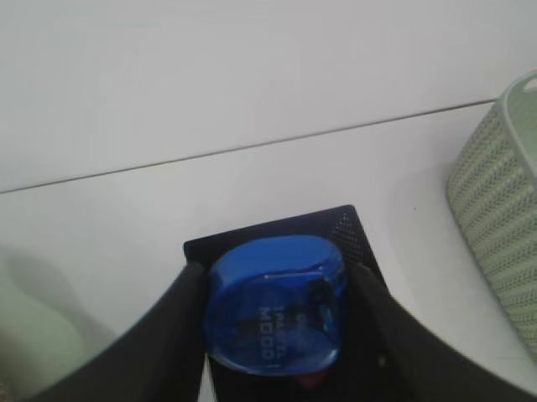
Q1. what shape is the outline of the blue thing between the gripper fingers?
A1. It has a rounded outline.

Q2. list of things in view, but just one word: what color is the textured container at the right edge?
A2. Green

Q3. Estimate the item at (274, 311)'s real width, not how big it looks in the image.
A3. 34 mm

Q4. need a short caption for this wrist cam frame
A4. Gripper at a blue object over a black item

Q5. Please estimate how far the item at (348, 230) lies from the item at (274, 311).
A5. 68 mm

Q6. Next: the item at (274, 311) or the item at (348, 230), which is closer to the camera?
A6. the item at (274, 311)

